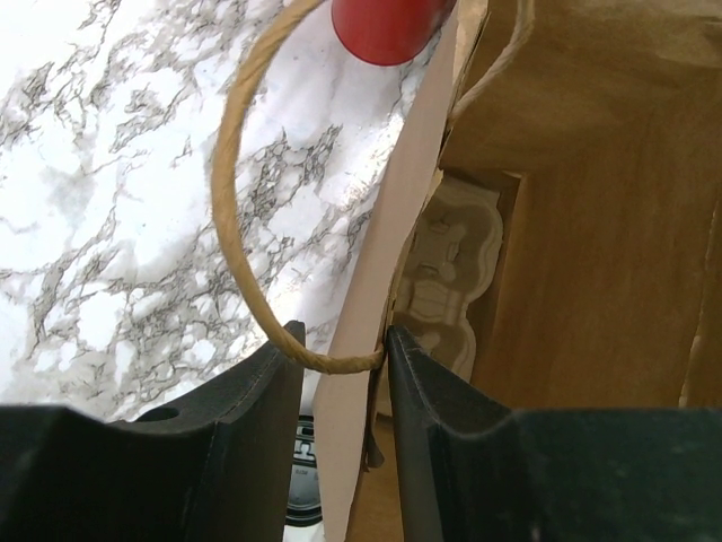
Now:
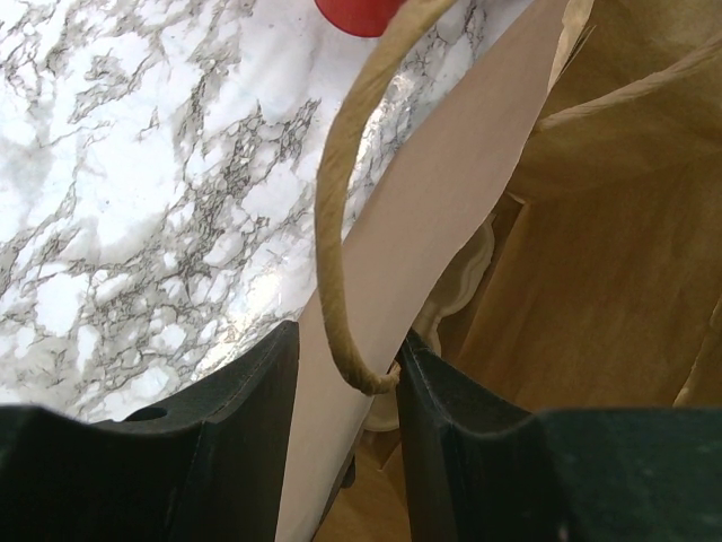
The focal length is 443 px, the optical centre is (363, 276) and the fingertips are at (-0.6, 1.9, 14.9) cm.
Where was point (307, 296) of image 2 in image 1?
[331, 312]
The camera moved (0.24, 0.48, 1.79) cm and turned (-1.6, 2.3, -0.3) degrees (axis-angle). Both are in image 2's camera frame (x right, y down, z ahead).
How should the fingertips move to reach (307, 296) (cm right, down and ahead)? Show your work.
Match in image 1: (331, 312)
Lens distortion: small
With the camera's turn undone = (331, 312) rotated by (1.6, -2.3, 0.3) degrees = (313, 299)
Parallax in x = 313 - 307 = 6 px, too small to triangulate
Depth: about 41.5 cm
Right of the camera = (x - centre x) * depth / focal length = (307 - 363) * 41.5 / 443 = -5.2 cm
Down from the camera = (y - centre y) * depth / focal length = (296 - 276) * 41.5 / 443 = 1.9 cm
From the fingertips = (right, down, depth) - fingertips = (-5.2, 1.9, 41.5) - (-0.6, 1.9, 14.9) = (-4.6, 0.0, 26.6) cm
Would the fingertips close on that exact spot? no
